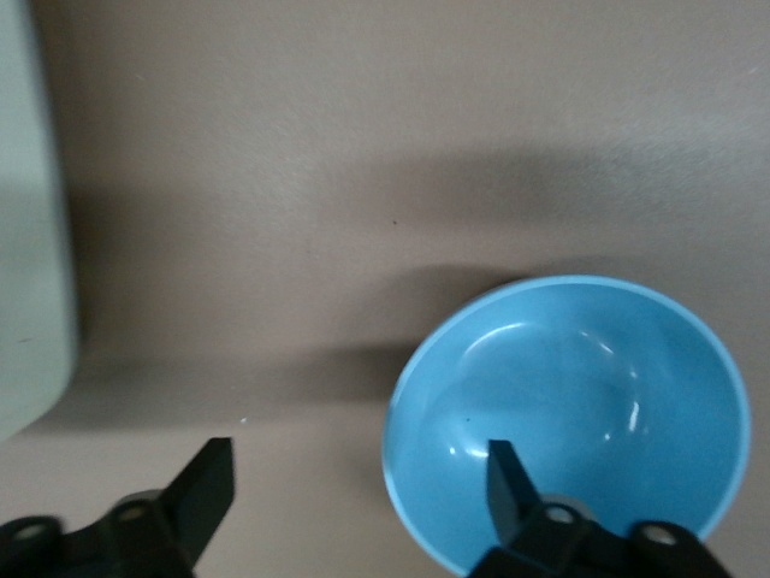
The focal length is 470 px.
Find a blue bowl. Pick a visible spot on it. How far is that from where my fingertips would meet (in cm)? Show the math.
Where the fingertips would meet: at (359, 470), depth ≈ 16.4 cm
Blue bowl: at (579, 399), depth ≈ 21.3 cm
Forward = object depth − fingertip depth = 21.3 − 16.4 = 4.9 cm
Right of the fingertips ≈ 9.8 cm
Down from the fingertips ≈ -1.4 cm
Straight-line distance = √(forward² + right² + down²) = √(4.9² + 9.8² + (-1.4)²) = 11.0 cm
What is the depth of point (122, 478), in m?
0.23
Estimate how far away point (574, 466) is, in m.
0.22
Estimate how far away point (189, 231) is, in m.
0.20
